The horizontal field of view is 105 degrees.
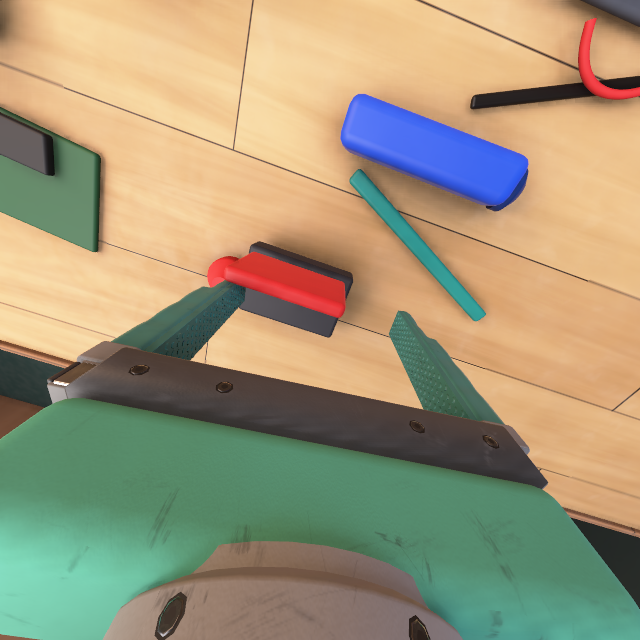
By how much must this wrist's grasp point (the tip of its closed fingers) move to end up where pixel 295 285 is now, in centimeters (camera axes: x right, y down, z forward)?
(-1.9, -1.2, -3.3)

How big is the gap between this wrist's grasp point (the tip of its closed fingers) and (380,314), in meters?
0.122

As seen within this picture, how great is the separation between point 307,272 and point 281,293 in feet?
0.163

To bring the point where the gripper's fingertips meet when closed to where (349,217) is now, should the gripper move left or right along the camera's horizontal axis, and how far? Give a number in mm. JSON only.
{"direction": "right", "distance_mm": 31}

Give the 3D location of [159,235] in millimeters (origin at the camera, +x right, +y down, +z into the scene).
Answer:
(-188, -99, 284)

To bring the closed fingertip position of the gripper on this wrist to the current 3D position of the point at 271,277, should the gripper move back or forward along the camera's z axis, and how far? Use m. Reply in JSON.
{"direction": "back", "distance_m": 0.034}

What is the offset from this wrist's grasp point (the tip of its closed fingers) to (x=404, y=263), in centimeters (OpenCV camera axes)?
(9.5, -5.1, 6.7)

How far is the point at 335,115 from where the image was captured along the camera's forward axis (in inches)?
8.76

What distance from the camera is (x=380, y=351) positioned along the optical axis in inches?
12.90

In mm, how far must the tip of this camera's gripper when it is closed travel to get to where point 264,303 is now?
84

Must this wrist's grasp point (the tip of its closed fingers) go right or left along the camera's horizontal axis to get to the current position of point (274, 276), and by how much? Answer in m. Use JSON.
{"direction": "left", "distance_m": 0.034}

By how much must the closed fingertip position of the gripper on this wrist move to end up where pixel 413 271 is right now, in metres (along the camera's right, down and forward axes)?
(0.106, -0.043, 0.070)

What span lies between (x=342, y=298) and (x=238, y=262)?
0.081 metres

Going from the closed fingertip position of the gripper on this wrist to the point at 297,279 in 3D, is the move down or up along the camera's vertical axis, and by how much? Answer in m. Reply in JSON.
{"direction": "up", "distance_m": 0.019}

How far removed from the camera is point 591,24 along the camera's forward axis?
0.175 meters

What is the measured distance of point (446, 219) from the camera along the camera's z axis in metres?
0.252

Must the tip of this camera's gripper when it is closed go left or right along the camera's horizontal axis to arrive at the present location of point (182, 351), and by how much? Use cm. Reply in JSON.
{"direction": "left", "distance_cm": 6.7}

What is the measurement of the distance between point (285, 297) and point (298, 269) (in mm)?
48

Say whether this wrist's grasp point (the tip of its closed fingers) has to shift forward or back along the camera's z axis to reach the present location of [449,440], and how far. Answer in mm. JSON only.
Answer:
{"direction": "back", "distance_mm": 136}

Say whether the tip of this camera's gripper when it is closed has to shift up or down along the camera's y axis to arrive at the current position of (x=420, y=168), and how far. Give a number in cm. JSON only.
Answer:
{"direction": "up", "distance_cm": 11.1}
